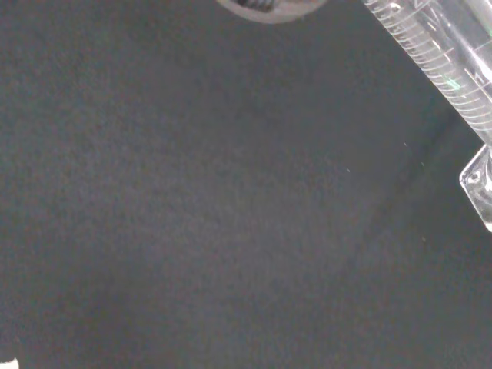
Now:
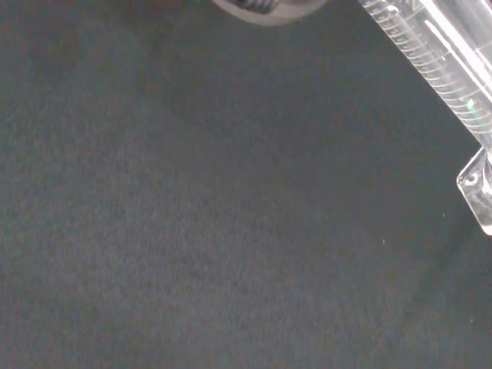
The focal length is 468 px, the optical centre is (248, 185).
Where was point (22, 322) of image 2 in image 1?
out of view
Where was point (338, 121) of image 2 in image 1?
[310, 52]
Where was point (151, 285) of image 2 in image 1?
[123, 217]
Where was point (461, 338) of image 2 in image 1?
[413, 255]
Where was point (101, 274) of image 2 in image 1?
[72, 208]
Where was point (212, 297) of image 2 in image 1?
[184, 226]
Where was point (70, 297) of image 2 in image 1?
[41, 231]
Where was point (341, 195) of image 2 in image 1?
[310, 127]
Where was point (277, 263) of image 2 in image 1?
[247, 193]
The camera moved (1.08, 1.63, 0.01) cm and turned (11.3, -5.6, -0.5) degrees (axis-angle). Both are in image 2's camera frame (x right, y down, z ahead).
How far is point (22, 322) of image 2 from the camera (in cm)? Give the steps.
Same point in image 1: out of view, so can't triangulate
Depth ≈ 30.5 cm
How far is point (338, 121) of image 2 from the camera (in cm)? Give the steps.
Same point in image 1: (310, 52)
Lens distortion: small
Corrected for the turn = (310, 52) rotated by (-11.3, 5.6, 0.5) degrees = (355, 147)
Parallax in y = 147 - 121 = 26 px
Pixels from centre = 147 - 185 = -38 px
Depth = (focal length * move down - pixels from centre * move ahead) / parallax = (468 * 1.63 - (-38) * 0.01) / 26 = (762.84 - (-0.38)) / 26 = 763.22 / 26 = 29.4 cm
